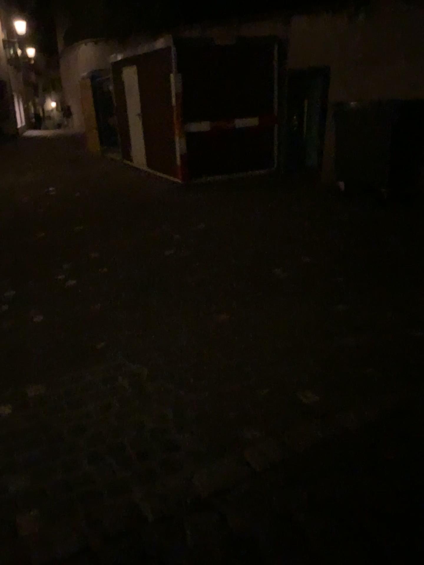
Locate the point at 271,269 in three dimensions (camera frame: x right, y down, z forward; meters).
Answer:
(0.56, -0.06, 4.37)

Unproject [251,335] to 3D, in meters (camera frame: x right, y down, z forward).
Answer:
(0.27, 0.40, 3.17)

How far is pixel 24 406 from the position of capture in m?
2.50

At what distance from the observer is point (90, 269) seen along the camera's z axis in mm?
4758

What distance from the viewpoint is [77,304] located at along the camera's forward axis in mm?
3873

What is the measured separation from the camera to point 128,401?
252cm

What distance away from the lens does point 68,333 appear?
11.0 feet

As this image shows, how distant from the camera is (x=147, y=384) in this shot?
2.67m

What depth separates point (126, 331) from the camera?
3.34 metres

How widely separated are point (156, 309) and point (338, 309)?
1364 mm

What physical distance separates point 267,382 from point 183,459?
74cm

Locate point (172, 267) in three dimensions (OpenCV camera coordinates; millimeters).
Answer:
(-379, -90, 4633)

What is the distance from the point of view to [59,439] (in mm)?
2244

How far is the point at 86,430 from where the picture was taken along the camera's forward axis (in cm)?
230

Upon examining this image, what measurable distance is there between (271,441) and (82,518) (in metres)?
0.87
